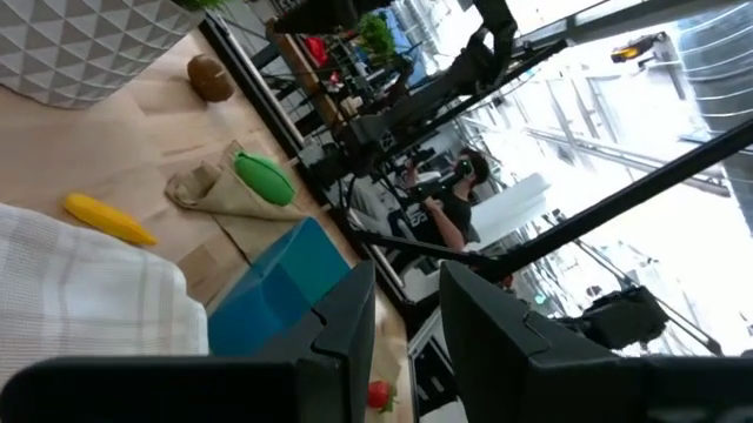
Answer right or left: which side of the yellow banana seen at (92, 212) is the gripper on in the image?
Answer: right
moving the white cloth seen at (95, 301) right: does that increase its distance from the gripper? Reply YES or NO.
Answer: NO
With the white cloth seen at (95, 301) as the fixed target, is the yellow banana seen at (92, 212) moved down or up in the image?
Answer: down
